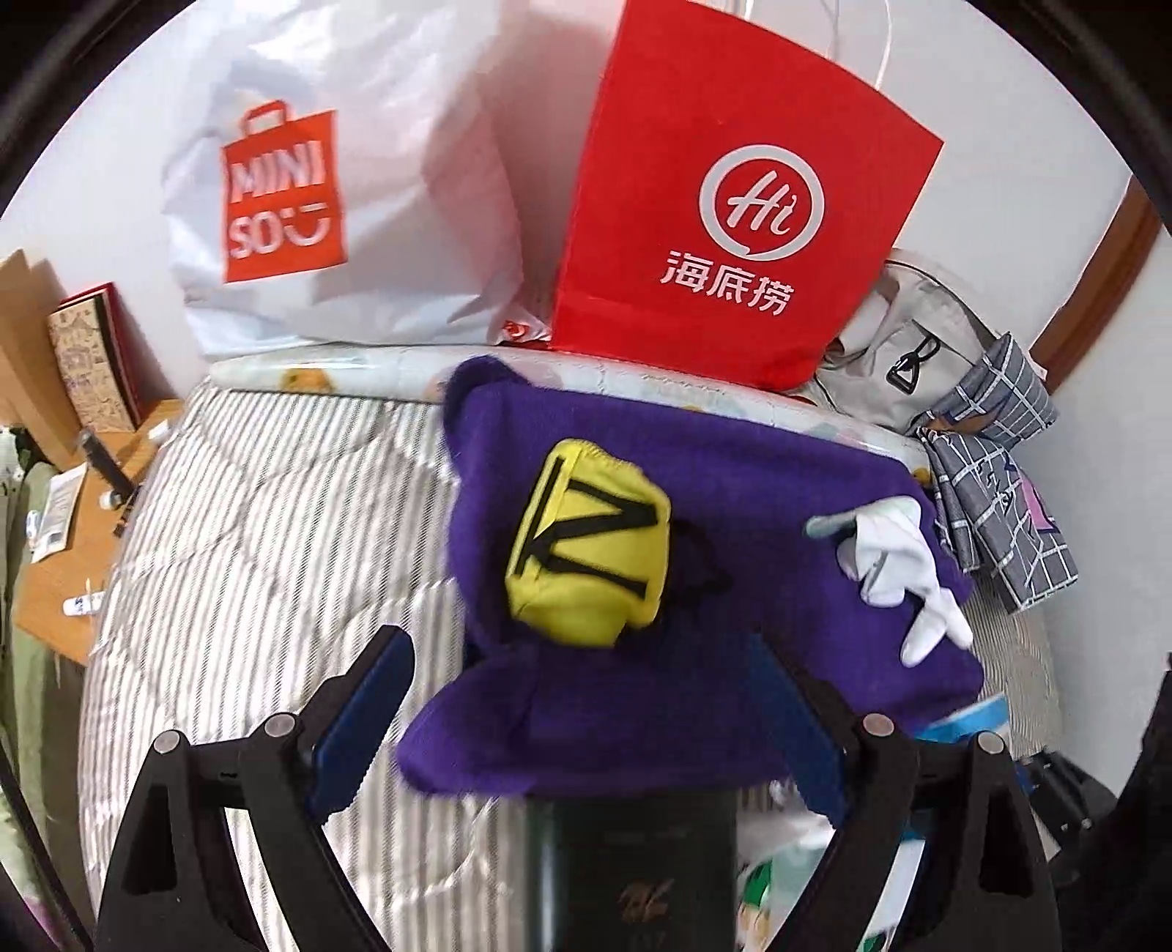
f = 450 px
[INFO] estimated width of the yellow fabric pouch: 3.0 inches.
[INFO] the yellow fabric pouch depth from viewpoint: 8.6 inches.
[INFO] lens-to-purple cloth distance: 8.8 inches.
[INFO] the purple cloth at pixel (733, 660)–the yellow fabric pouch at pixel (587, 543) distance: 4.1 inches.
